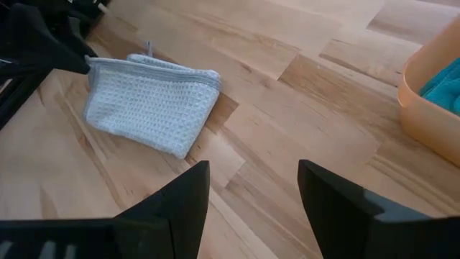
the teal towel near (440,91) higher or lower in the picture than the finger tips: Higher
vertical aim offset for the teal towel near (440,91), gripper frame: Up: 2.8 cm
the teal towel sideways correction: Right: 11.9 cm
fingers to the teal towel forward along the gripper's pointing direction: 5.0 cm
